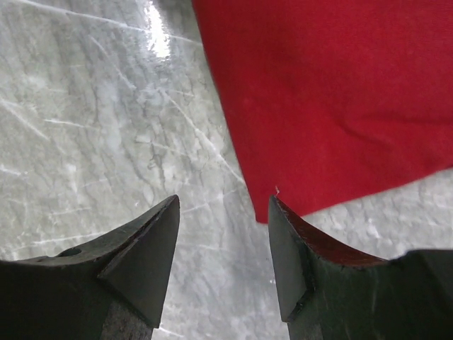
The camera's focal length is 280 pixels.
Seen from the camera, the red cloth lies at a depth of 0.182 m.
